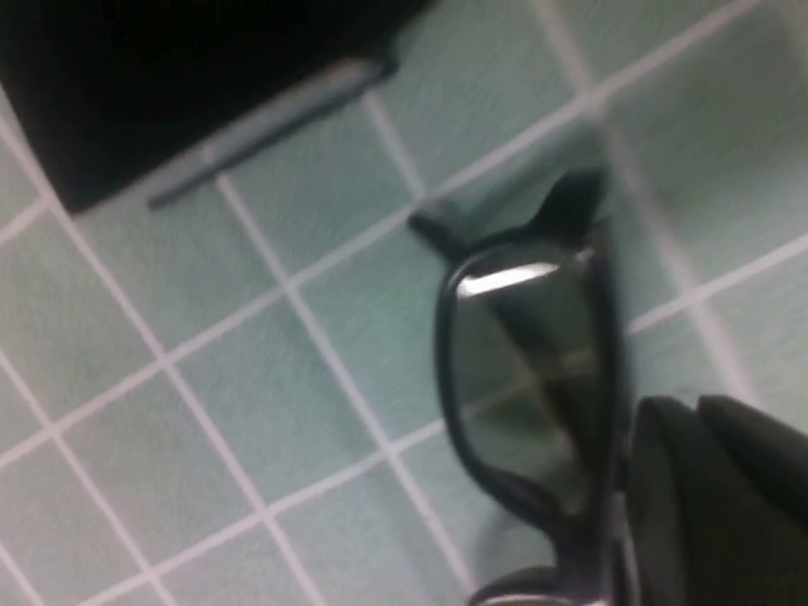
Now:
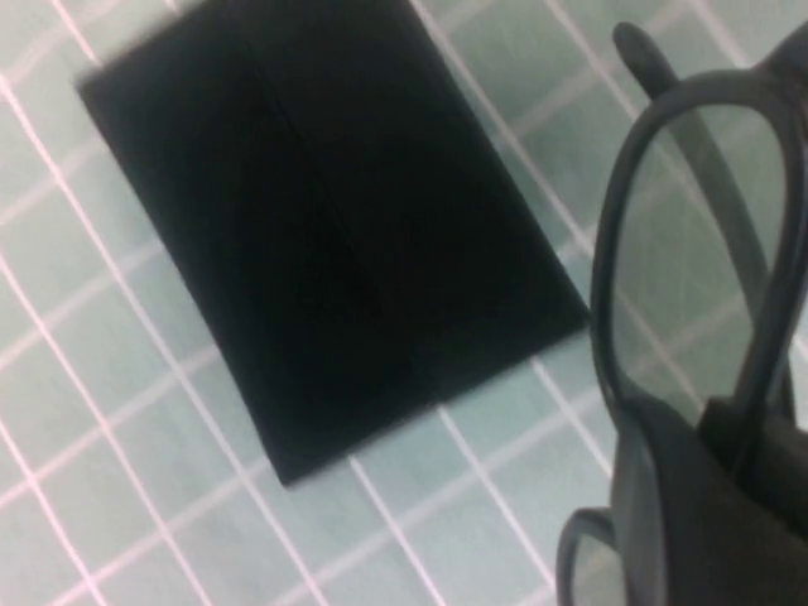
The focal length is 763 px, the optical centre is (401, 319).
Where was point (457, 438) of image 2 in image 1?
[390, 150]
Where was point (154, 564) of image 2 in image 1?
out of view
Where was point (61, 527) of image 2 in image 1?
out of view
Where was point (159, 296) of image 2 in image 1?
out of view
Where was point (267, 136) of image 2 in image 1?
out of view
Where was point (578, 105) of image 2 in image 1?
out of view
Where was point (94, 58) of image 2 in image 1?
out of view
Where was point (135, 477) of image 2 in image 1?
out of view
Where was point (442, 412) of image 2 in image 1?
[366, 104]
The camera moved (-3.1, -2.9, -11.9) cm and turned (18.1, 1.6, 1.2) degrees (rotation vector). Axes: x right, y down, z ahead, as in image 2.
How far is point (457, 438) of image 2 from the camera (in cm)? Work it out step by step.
Same point in image 1: (390, 150)
Lens distortion: small
With the camera's turn undone = (390, 150) rotated by (-18.1, -1.6, -1.2) degrees = (368, 394)
Shift in x = 368 - 457 = -89 px
Pixels from centre = 368 - 401 = -33 px
Depth = (focal length * move right - pixels from centre * move ahead) / shift = (763 * (-3.1) - (-33) * (-11.9)) / (-89) = (-2365.3 - 392.7) / (-89) = -2758 / (-89) = 31.0 cm
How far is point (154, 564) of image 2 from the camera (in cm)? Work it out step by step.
Same point in image 1: out of view, so can't triangulate
Depth by eye ≈ 32.3 cm
